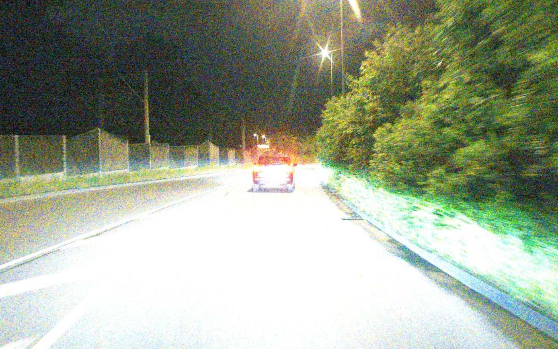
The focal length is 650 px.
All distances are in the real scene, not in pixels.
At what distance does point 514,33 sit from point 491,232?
3.44m

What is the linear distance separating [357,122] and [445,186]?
43.6ft

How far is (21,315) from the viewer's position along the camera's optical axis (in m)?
6.33

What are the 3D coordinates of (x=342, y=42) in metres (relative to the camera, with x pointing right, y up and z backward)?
(2.93, 5.82, -29.96)

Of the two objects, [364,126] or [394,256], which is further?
[364,126]

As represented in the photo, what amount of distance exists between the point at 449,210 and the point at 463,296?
283cm

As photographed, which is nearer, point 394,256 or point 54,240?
point 394,256

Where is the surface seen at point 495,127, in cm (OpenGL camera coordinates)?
(312, 65, -937)

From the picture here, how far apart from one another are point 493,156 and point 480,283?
163 centimetres

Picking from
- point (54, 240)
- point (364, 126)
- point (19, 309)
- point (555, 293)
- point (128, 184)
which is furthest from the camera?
point (128, 184)

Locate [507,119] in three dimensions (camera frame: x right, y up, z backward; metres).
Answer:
(3.24, 0.75, -9.26)

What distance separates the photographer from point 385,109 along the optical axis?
19883 millimetres

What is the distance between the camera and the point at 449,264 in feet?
29.6

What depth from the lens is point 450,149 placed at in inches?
437

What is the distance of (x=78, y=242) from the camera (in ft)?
38.8

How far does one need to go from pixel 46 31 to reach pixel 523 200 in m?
66.1

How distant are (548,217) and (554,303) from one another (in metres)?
1.91

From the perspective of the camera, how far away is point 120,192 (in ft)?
90.9

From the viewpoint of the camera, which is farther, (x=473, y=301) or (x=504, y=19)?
(x=473, y=301)

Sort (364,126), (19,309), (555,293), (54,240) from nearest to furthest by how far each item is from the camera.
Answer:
(555,293), (19,309), (54,240), (364,126)

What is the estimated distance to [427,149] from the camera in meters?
11.2

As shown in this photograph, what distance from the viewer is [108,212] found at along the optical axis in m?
18.6

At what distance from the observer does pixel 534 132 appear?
7992mm
